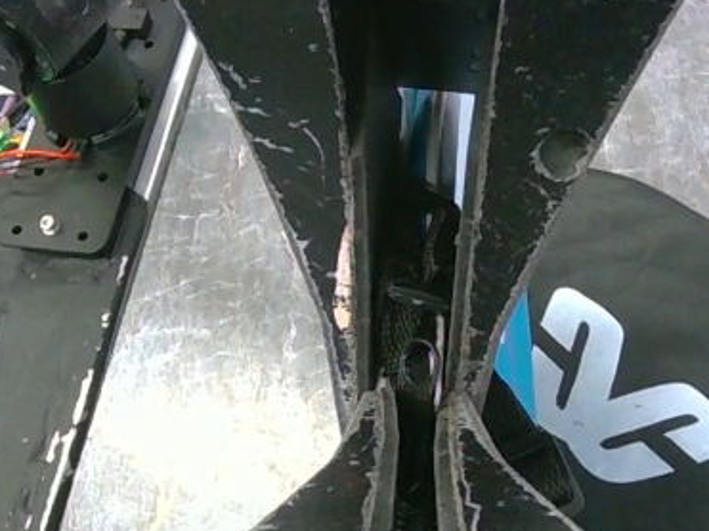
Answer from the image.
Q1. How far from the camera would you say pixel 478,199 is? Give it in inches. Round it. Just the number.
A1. 5

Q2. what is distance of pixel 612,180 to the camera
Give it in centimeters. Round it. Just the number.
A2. 44

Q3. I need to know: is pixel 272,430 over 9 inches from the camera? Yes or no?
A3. yes

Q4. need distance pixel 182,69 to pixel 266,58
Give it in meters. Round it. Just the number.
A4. 0.45

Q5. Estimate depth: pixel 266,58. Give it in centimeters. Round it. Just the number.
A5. 11

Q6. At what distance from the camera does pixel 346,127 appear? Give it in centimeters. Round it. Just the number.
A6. 12

